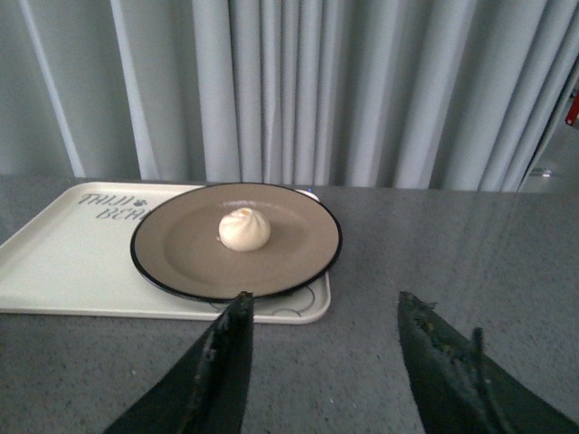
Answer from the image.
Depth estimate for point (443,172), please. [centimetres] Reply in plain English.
The camera sees point (443,172) at a depth of 65.2 centimetres.

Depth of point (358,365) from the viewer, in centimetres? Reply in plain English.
The range from the camera to point (358,365) is 31.2 centimetres.

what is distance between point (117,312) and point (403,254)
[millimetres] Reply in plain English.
The direct distance between point (117,312) and point (403,254) works out to 335 millimetres.

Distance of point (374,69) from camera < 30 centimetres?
no

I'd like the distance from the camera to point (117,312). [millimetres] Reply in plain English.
Point (117,312) has a depth from the camera of 344 millimetres.

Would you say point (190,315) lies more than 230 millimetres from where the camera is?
yes

